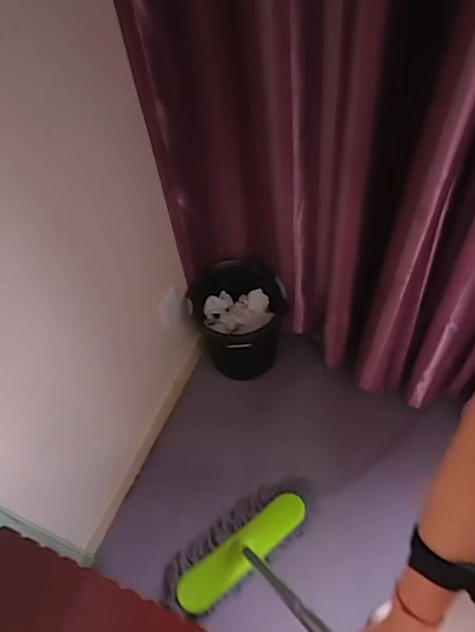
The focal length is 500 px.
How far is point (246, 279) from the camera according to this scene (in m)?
1.540

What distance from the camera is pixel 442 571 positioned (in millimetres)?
430

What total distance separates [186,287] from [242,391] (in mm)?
377

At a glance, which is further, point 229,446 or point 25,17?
point 229,446

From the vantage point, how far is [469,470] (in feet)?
1.297

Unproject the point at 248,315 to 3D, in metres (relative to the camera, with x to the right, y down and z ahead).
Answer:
(0.035, -0.003, 1.509)

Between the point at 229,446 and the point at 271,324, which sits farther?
the point at 229,446

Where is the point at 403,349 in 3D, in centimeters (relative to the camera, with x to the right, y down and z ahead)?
(43.5, 8.8, 130.0)

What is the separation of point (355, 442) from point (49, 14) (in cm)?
138.7

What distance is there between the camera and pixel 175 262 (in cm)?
144.1

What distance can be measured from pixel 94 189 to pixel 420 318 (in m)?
0.880

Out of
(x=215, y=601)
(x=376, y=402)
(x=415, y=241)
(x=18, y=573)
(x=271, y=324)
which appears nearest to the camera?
(x=18, y=573)

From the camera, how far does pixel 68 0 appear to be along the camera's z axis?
0.873m

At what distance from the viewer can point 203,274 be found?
149.1 cm

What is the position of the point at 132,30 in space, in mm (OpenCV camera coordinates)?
(-190, -515, 892)

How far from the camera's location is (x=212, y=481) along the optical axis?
5.152 ft

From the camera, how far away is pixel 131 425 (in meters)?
1.534

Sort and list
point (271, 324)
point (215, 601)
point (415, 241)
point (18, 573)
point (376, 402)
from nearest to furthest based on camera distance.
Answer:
point (18, 573), point (415, 241), point (215, 601), point (271, 324), point (376, 402)

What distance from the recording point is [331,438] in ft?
5.252

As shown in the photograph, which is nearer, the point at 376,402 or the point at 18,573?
the point at 18,573

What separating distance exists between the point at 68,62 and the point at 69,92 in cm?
7.2

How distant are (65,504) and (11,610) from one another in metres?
0.669

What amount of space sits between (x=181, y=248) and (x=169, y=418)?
53.3 cm
